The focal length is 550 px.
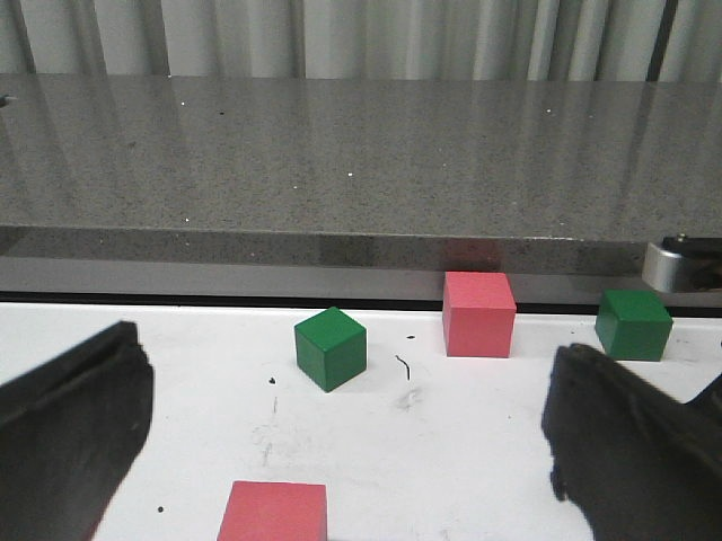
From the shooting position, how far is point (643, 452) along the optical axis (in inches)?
3.00

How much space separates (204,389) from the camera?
19.71 inches

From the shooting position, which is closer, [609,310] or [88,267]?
[609,310]

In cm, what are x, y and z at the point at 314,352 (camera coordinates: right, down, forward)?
(-4.2, 9.4, 48.6)

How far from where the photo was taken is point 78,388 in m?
0.080

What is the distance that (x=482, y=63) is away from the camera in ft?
3.528

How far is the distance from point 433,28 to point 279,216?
2.131ft

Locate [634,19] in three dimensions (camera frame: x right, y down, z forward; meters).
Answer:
(0.501, -0.415, 1.026)

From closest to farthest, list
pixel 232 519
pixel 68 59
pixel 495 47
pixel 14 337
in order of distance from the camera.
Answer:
1. pixel 232 519
2. pixel 14 337
3. pixel 495 47
4. pixel 68 59

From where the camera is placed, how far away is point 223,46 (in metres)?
1.127

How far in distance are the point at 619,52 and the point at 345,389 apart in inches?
36.10

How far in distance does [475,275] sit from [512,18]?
0.703 metres

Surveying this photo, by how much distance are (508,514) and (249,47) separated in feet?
3.186

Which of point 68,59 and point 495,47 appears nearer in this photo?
point 495,47

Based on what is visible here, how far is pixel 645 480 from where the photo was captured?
0.076m

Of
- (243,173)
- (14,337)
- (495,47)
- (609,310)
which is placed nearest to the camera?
(609,310)

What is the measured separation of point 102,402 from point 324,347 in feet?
1.298

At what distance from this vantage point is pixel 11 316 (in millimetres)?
597

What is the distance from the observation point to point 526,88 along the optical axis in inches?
40.66

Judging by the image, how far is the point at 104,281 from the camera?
606mm

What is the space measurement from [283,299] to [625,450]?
54.3 cm

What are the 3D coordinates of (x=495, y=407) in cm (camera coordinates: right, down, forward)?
(11.6, 14.0, 48.1)

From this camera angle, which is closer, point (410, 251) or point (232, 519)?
point (232, 519)
